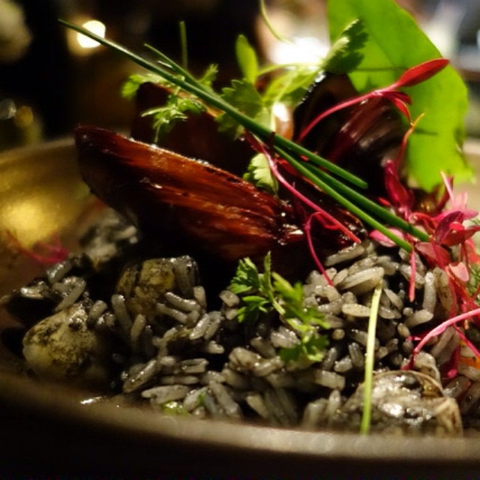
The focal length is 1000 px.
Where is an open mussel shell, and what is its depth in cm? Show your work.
Location: (351, 129)
Opposite edges: (307, 93), (385, 159)
Span in the image = √((385 - 307)² + (159 - 93)²) = 102 px
Actual span ≈ 2.4 cm
Depth = focal length · actual span / span in the image = 1000 · 2.4 / 102 = 23.5 cm
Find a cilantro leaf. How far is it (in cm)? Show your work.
Location: (284, 305)
Opposite edges: (238, 262), (324, 352)
Span in the image = √((324 - 238)² + (352 - 262)²) = 124 px
Actual span ≈ 2.4 cm
Depth = focal length · actual span / span in the image = 1000 · 2.4 / 124 = 19.4 cm
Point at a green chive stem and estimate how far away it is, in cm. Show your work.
Location: (370, 361)
Opposite edges: (364, 433), (381, 280)
Span in the image = √((381 - 364)² + (433 - 280)²) = 154 px
Actual span ≈ 2.9 cm
Depth = focal length · actual span / span in the image = 1000 · 2.9 / 154 = 18.8 cm
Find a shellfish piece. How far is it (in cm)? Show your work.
Location: (183, 198)
Opposite edges: (77, 148), (298, 241)
Span in the image = √((298 - 77)² + (241 - 148)²) = 240 px
Actual span ≈ 5.0 cm
Depth = focal length · actual span / span in the image = 1000 · 5.0 / 240 = 20.8 cm
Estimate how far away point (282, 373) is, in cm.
19.0
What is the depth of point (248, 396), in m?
0.191
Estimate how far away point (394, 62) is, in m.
0.242
